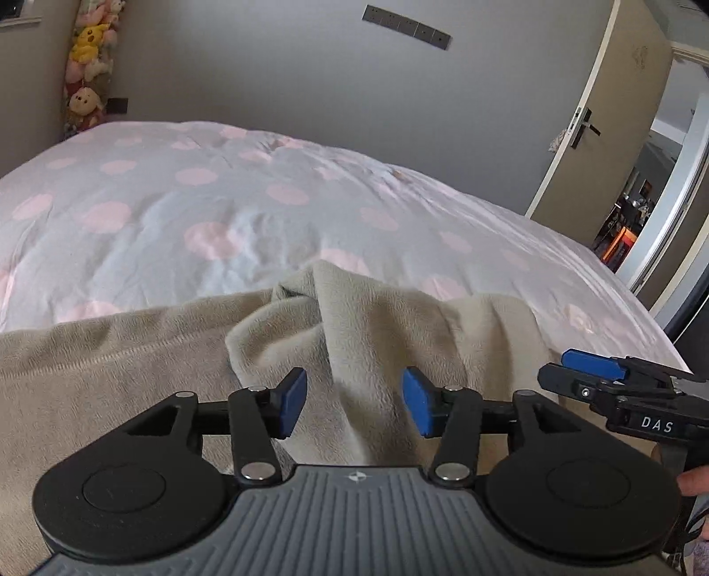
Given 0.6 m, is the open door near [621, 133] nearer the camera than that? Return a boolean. False
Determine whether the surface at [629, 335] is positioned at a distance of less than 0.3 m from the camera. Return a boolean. False
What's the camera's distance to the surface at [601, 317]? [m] 0.555
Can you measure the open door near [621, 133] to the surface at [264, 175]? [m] 2.041
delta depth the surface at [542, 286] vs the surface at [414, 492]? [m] 0.501
